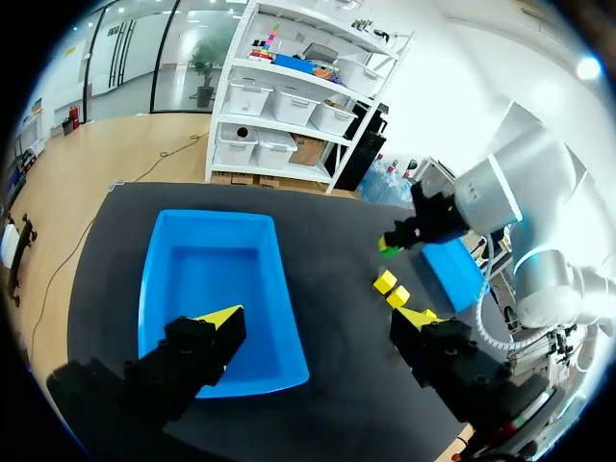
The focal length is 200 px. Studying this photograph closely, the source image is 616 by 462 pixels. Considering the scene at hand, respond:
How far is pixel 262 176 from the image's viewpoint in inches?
64.53

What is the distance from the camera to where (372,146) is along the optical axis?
1.713 meters

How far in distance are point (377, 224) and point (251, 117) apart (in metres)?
1.117

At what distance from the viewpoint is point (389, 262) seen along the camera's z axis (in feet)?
1.474

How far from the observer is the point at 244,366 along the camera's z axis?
0.202 metres

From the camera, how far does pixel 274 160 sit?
58.06 inches

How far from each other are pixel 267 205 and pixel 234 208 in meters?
0.071

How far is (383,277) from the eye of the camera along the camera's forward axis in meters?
0.367

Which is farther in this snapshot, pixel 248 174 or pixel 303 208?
pixel 248 174

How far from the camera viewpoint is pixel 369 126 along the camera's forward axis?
1594 millimetres

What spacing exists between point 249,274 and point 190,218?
12.3cm

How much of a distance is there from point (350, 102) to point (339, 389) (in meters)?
2.033

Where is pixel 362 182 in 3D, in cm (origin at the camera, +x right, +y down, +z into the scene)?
(47.8, -56.6, 207.8)

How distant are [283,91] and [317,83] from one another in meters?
0.235

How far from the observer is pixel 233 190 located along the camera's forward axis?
0.398 metres

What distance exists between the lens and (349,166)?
183.6cm

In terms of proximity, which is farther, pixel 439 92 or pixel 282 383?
pixel 439 92

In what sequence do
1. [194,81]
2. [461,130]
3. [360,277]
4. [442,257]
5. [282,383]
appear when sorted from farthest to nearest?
[461,130]
[194,81]
[442,257]
[360,277]
[282,383]

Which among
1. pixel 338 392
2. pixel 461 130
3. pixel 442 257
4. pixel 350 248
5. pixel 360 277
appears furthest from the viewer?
pixel 461 130

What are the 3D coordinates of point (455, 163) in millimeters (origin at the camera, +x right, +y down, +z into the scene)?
(2191, -1146, 2522)

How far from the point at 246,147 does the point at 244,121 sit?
0.222 metres

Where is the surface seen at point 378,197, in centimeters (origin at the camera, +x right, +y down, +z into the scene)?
(60.6, -37.3, 192.3)

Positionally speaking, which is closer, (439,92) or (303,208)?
(303,208)
